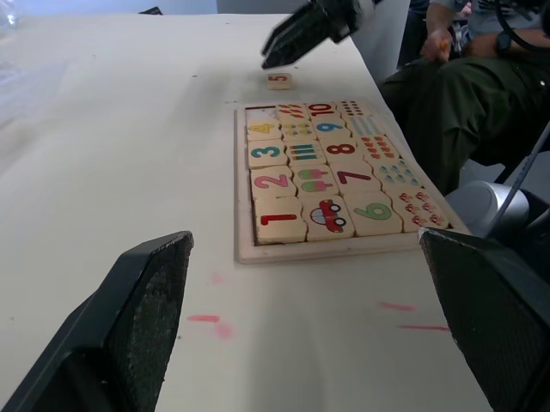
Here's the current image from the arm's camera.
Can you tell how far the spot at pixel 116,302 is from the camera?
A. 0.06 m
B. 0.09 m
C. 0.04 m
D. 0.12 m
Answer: A
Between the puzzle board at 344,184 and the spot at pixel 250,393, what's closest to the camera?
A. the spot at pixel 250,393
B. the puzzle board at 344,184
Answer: A
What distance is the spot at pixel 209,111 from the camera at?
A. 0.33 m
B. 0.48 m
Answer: A
